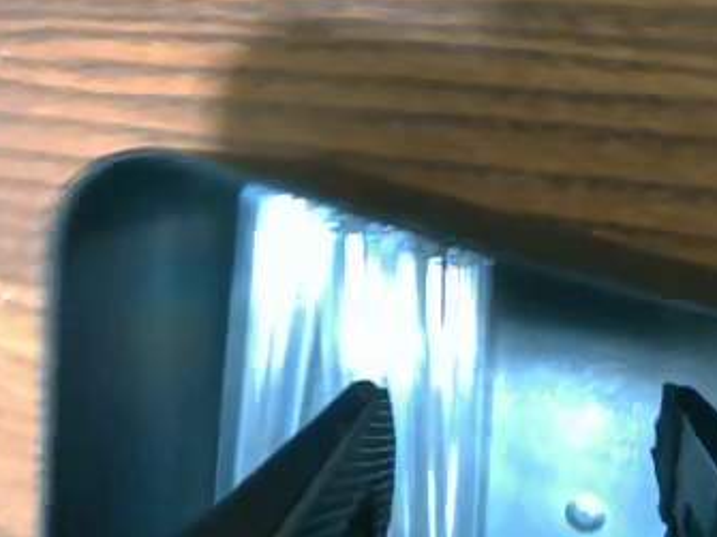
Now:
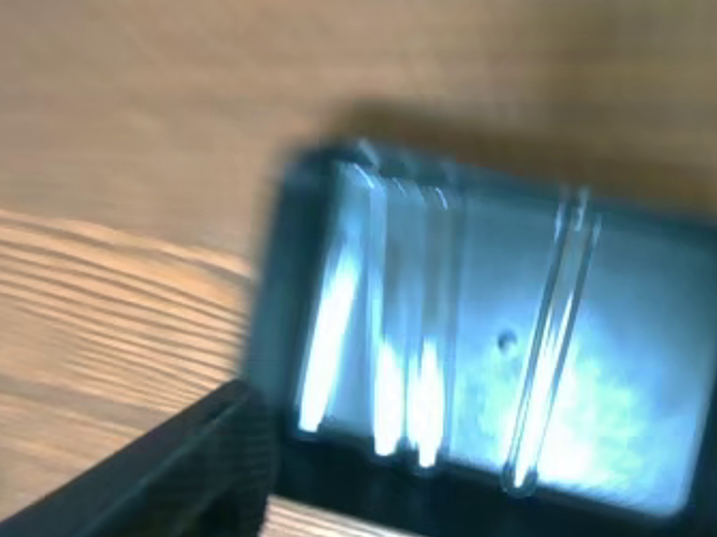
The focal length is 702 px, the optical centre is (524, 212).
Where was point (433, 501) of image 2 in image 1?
out of view
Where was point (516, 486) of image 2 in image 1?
out of view
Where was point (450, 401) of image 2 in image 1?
out of view
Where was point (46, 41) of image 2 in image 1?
out of view
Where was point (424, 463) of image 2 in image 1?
out of view
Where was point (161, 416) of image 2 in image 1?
out of view
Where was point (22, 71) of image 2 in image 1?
out of view
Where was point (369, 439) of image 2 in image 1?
out of view
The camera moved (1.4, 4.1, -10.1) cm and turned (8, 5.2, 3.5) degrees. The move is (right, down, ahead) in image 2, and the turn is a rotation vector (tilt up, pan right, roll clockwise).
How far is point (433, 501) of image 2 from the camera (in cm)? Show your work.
Match in image 1: out of view, so can't triangulate
Depth by eye ≈ 24.3 cm
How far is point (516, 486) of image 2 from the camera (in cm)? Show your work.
Match in image 1: out of view, so can't triangulate
Depth by eye ≈ 24.2 cm
